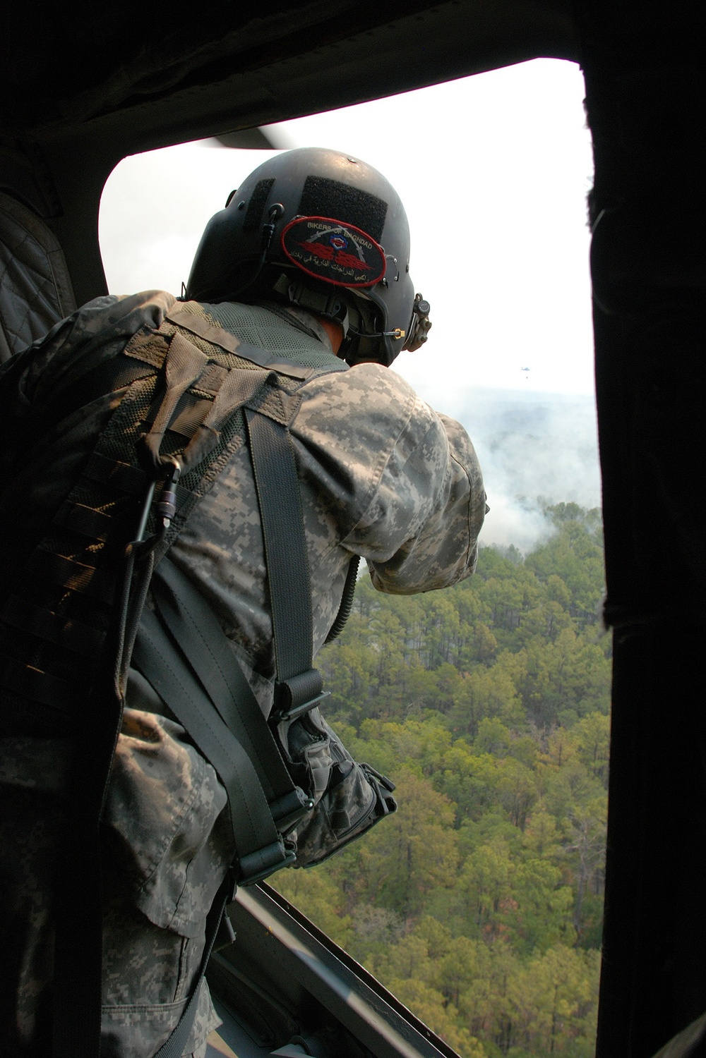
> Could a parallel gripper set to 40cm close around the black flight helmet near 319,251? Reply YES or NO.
YES.
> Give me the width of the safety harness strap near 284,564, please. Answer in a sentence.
The safety harness strap near 284,564 is approximately 4.1cm in width.
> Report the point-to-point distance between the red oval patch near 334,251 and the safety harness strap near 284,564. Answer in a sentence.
A string stretched from the red oval patch near 334,251 to the safety harness strap near 284,564 would measure 44.9cm.
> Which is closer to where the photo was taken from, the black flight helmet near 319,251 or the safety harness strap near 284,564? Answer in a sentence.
In this photo, of the black flight helmet near 319,251 and the safety harness strap near 284,564, the one closer to the camera is the safety harness strap.
